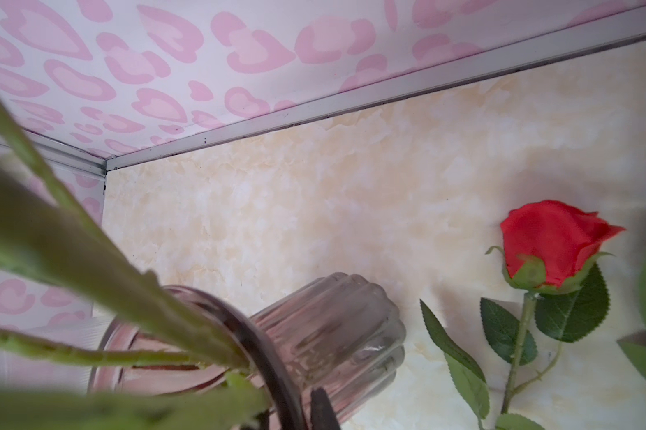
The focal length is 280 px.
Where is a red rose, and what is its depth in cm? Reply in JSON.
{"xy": [549, 230], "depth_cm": 17.2}
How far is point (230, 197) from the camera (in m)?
0.37
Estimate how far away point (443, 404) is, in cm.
23.2
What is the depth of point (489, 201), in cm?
22.9
